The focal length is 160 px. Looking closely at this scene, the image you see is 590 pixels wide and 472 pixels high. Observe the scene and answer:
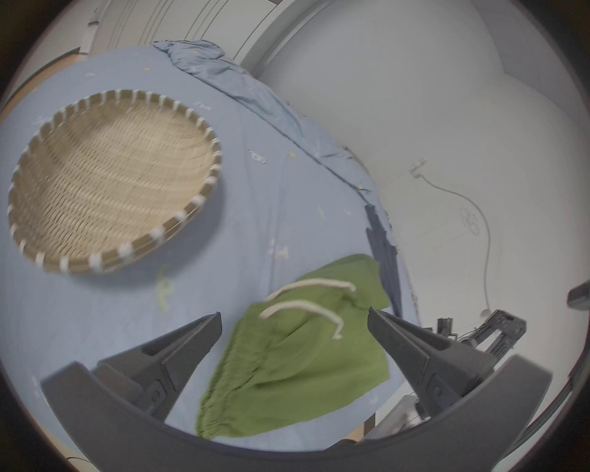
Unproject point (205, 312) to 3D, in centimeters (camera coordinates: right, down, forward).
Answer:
(-10.9, 9.1, 16.6)

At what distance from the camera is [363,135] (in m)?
1.483

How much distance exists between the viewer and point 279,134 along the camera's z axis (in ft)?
1.746

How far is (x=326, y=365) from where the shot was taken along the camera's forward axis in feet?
0.749

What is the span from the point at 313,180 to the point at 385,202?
3.578 ft

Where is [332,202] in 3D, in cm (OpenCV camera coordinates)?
(13.8, -12.3, 56.4)

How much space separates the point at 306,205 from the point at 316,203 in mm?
58

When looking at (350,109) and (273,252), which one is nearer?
(273,252)

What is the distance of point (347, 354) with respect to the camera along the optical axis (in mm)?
271

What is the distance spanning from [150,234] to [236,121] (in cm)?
44.7

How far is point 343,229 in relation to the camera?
526 mm

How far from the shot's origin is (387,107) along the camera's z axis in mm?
1182

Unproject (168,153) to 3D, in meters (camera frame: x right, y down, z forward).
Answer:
(-0.206, -0.135, 0.198)

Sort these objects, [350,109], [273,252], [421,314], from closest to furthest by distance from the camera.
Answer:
[273,252], [421,314], [350,109]

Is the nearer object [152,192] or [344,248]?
[152,192]

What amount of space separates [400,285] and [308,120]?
1003 millimetres

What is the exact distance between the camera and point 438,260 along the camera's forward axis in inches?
31.99

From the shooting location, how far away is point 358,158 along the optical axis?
171.0 centimetres

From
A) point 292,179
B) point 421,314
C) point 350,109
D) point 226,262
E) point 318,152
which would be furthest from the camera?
point 350,109

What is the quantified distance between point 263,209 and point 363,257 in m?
0.349

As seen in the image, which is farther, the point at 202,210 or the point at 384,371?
the point at 384,371

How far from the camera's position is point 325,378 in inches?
7.98

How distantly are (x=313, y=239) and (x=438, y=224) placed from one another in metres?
1.090
